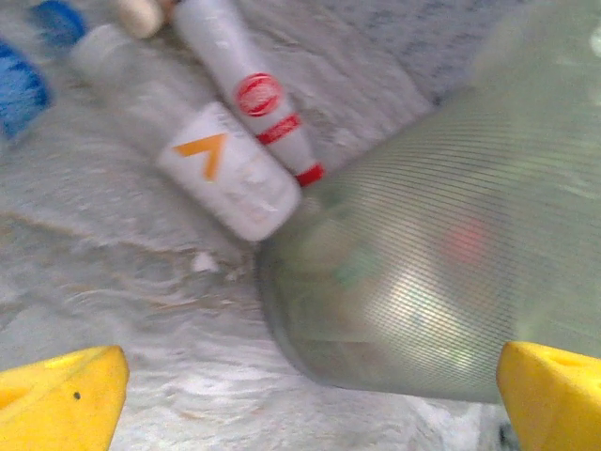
**what's the forward distance to the blue label located at column 25, row 98 from the fingertips along the gripper's axis**
0.141 m

**What move in the gripper's own frame would carry the fingertips to the orange label located at column 211, row 145?**
Left 0.070 m; up 0.010 m; forward 0.193 m

**In this wrist-cam shot, is the blue label located at column 25, row 98 on the left or the right side of the fingers?**
Left

